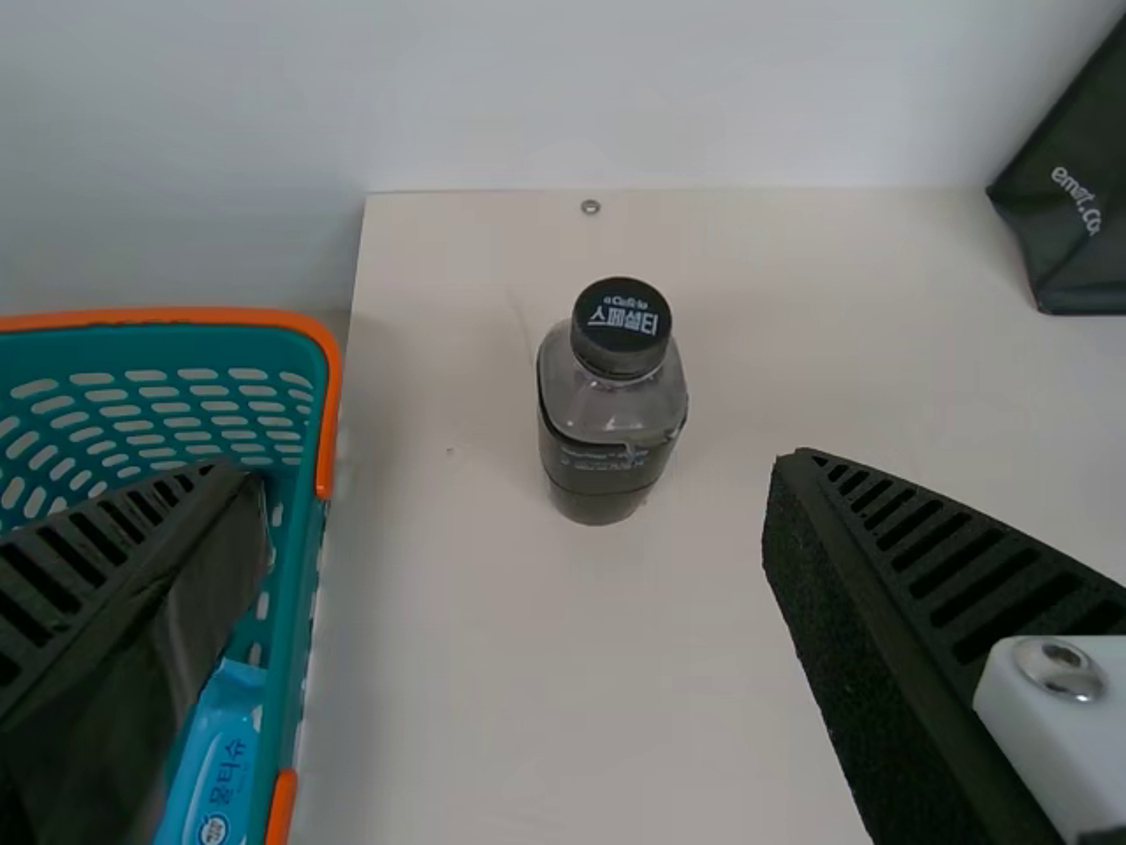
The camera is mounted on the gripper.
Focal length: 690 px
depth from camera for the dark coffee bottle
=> about 10.7 inches
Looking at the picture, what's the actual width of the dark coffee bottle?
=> about 2.5 inches
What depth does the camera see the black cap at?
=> about 10.6 inches
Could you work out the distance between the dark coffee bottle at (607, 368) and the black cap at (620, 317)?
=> about 0.8 inches
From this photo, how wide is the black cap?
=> about 1.5 inches
